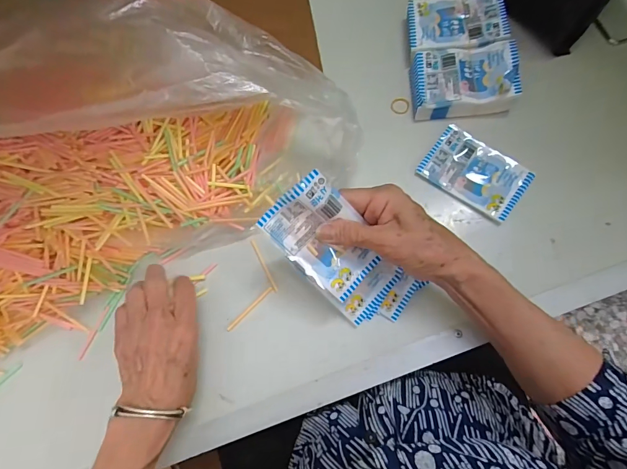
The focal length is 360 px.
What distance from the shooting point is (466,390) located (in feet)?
1.354

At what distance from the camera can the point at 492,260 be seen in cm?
57.6

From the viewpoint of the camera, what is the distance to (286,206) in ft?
0.936

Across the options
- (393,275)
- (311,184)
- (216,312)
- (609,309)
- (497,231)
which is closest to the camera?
(311,184)

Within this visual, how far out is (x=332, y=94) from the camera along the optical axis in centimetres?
31.2

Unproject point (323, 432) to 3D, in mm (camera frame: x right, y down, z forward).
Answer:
(12, 231, 418)

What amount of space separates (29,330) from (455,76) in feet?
1.798

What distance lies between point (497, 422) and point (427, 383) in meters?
0.079

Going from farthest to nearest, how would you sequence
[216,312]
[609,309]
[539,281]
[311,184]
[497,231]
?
[609,309]
[497,231]
[539,281]
[216,312]
[311,184]

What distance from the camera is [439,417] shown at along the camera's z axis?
1.220 feet

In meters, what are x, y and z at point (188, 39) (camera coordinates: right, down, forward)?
(-0.081, -0.126, 0.236)

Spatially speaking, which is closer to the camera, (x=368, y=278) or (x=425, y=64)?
(x=368, y=278)

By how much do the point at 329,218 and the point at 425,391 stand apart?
0.253 metres

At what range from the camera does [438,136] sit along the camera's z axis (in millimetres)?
395

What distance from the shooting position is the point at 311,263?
30.3 cm

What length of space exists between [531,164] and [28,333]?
67.3 cm

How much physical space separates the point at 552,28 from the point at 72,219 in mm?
562

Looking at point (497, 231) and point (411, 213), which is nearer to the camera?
point (411, 213)

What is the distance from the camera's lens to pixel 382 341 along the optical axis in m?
0.366

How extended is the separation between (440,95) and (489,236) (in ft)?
0.944

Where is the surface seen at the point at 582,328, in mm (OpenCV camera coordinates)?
(705, 248, 919)

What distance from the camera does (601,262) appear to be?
394mm

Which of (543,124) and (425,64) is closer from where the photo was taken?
(425,64)
